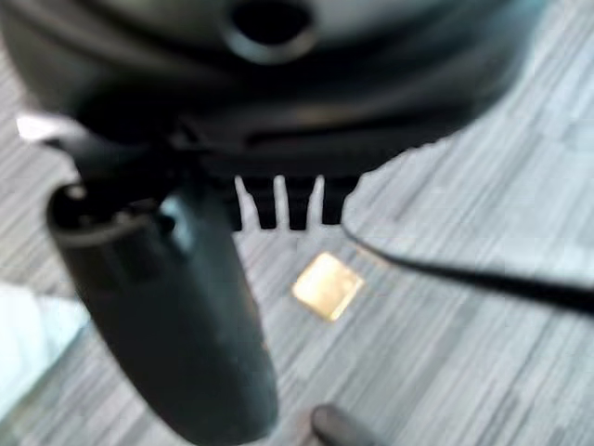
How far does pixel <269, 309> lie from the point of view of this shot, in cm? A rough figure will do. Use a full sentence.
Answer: The distance between the lens and pixel <269, 309> is 65 centimeters.
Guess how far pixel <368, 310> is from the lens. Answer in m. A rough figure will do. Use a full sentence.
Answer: From the viewpoint of this photo, pixel <368, 310> is 0.61 meters away.
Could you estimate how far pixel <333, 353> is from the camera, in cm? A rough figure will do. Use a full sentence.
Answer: Looking through the camera, pixel <333, 353> is about 59 centimeters away.
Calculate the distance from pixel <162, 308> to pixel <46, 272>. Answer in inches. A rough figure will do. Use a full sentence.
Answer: Pixel <162, 308> and pixel <46, 272> sit about 41 inches from each other.
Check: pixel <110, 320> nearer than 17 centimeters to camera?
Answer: Yep.
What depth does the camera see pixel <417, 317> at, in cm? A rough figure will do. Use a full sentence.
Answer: The camera is separated from pixel <417, 317> by 58 centimeters.
